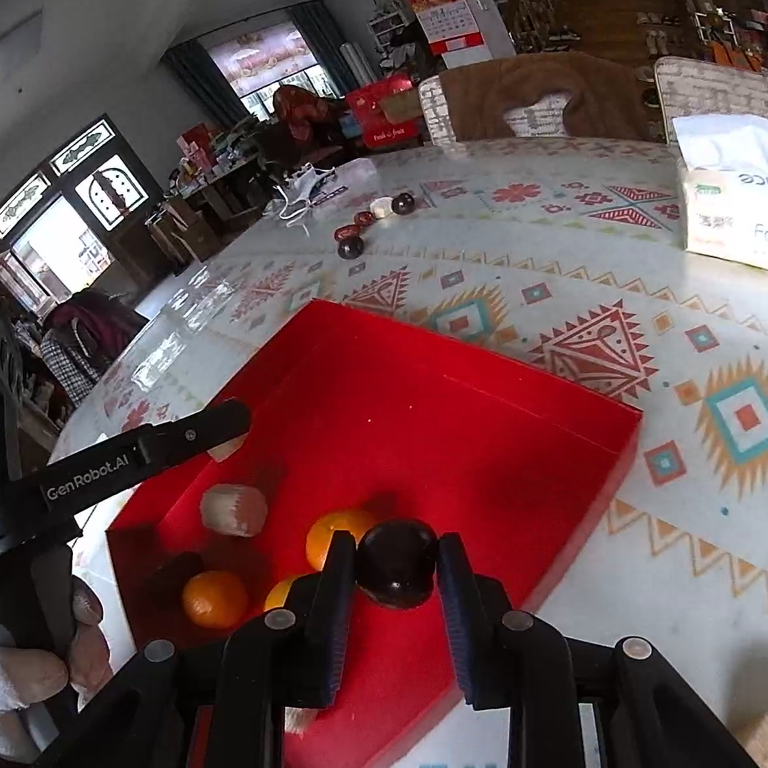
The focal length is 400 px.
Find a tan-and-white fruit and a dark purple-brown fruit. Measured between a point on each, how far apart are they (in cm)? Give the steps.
Tan-and-white fruit: pixel (234, 510), depth ≈ 19.7 cm
Dark purple-brown fruit: pixel (397, 564), depth ≈ 10.4 cm
Difference across the image ≈ 8.4 cm
Depth difference = 19.7 - 10.4 = 9.3 cm
Straight-line distance = √(difference across the image² + depth difference²) = √(8.4² + 9.3²) = 12.5 cm
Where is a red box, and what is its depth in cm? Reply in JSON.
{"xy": [527, 440], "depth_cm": 17.8}
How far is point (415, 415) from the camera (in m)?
0.21
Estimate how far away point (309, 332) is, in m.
0.28
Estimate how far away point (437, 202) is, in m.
0.38
